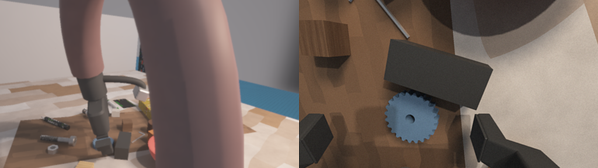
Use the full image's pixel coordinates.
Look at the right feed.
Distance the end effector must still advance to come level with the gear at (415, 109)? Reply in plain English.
The fingertips would come level with the gear at (415, 109) after a forward move of 2.2 cm.

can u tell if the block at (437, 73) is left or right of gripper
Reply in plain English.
The lateral correction needed for the block at (437, 73) is to the right.

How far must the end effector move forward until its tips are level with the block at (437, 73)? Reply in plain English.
The approach depth from the fingertips to the block at (437, 73) is about 1.1 cm.

